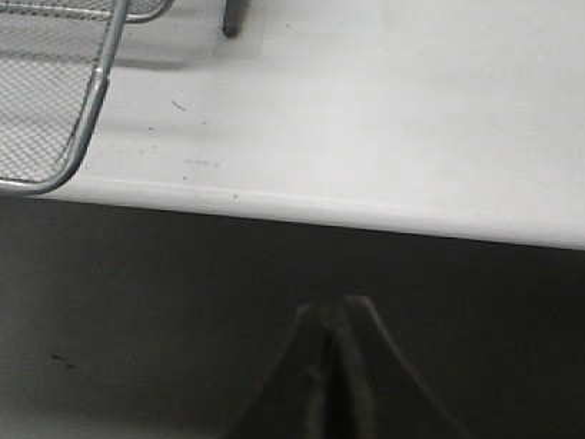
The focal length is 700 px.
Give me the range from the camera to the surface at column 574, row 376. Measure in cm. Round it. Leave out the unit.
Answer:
106
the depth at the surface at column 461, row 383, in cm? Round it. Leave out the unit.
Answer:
107
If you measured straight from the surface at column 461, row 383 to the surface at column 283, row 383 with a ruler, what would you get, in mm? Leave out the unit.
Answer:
1039
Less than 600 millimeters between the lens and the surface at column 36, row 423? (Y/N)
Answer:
N
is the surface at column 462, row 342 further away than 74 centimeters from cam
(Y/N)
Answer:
Y
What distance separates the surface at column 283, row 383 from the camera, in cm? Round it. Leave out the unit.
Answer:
9
